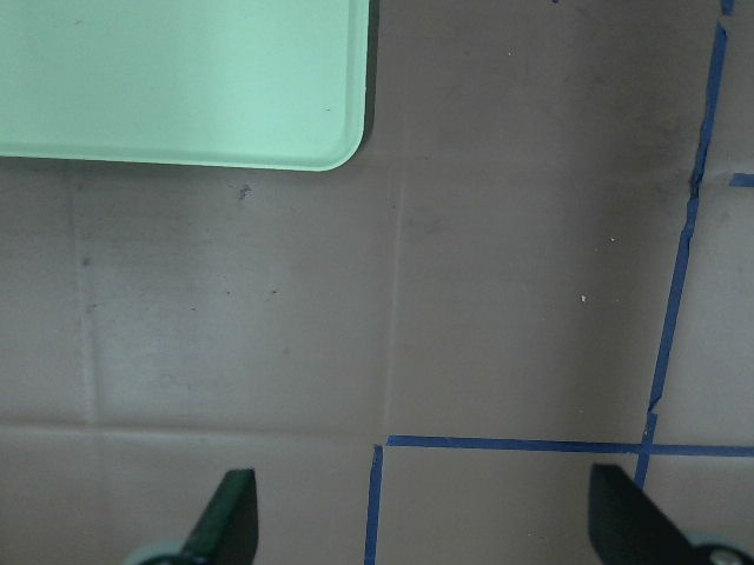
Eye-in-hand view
For the gripper to line up with the tray at pixel (178, 84), what vertical move in the gripper's own frame is needed (inches)? If something is missing from the image, reply "can't see it". Answer: A correction of 7.0 in up.
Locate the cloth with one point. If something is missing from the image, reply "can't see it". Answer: can't see it
